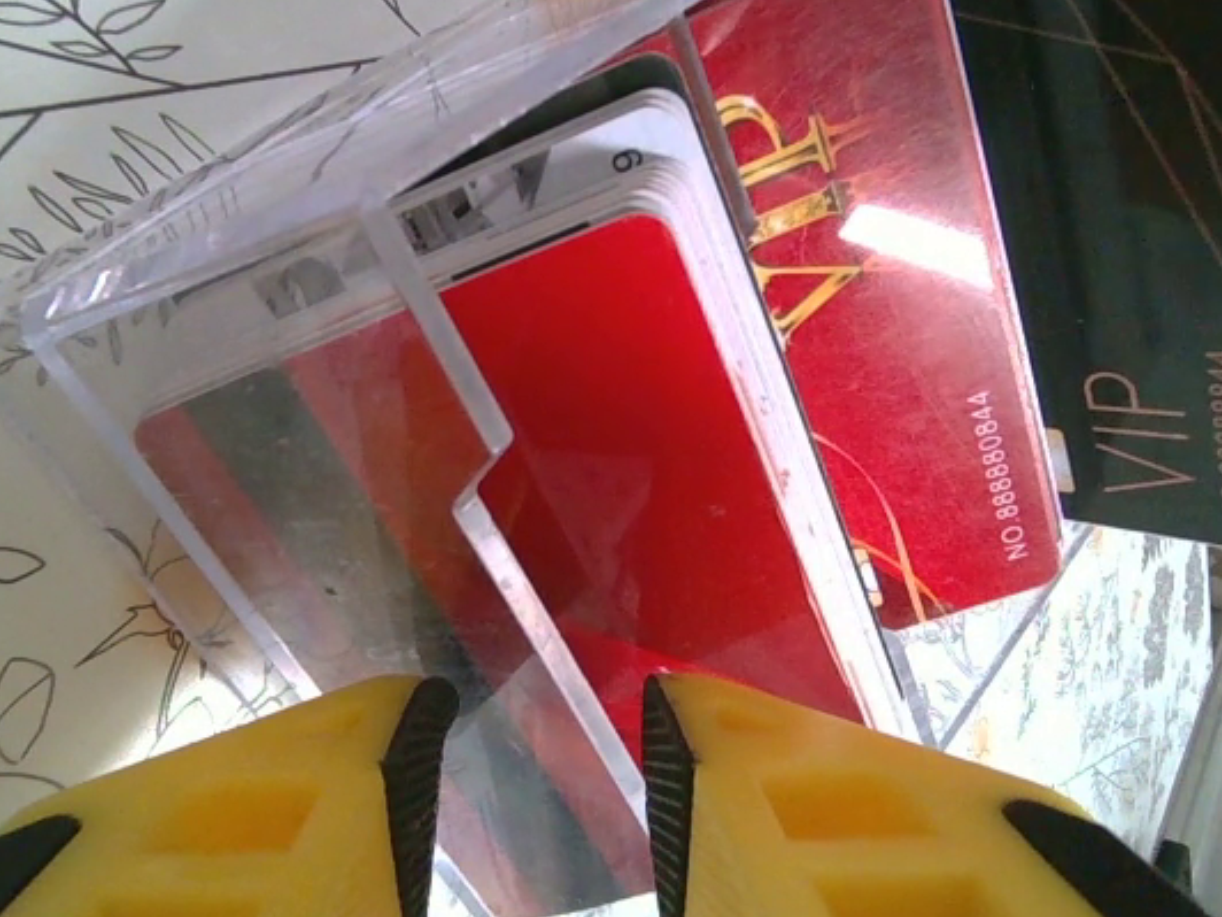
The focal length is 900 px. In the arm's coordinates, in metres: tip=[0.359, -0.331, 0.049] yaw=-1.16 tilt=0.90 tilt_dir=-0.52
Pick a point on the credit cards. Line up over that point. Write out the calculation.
Credit cards: pixel (699, 453)
Going straight down, the gripper lands at: (539, 712)
Error right in the picture: about 0.003 m
Error up in the picture: about 0.027 m
Picture right, in the arm's axes = (cos(yaw), sin(yaw)) = (cos(-1.16), sin(-1.16)) = (0.399, -0.917)
Picture up, in the arm's axes = (-sin(yaw), cos(yaw)) = (0.917, 0.399)
Move = error right * picture right + error up * picture up = 0.003 * (0.399, -0.917) + 0.027 * (0.917, 0.399) = (0.026, 0.008) m
Target = tip + move = (0.359, -0.331) + (0.026, 0.008) = (0.385, -0.323) m
Distance to move = sqrt(0.026^2 + 0.008^2) = 0.027 m
Lined up to begin with (within 0.02 m)? 0.027 >= 0.02, so no
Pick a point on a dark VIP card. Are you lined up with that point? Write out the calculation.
Dark VIP card: pixel (1135, 178)
Going straight down, the gripper lands at: (539, 712)
Error right in the picture: about 0.039 m
Error up in the picture: about 0.054 m
Picture right, in the arm's axes = (cos(yaw), sin(yaw)) = (cos(-1.16), sin(-1.16)) = (0.399, -0.917)
Picture up, in the arm's axes = (-sin(yaw), cos(yaw)) = (0.917, 0.399)
Move = error right * picture right + error up * picture up = 0.039 * (0.399, -0.917) + 0.054 * (0.917, 0.399) = (0.065, -0.014) m
Target = tip + move = (0.359, -0.331) + (0.065, -0.014) = (0.424, -0.345) m
Distance to move = sqrt(0.065^2 + (-0.014)^2) = 0.066 m
Lined up (within 0.02 m)? 0.066 >= 0.02, so no
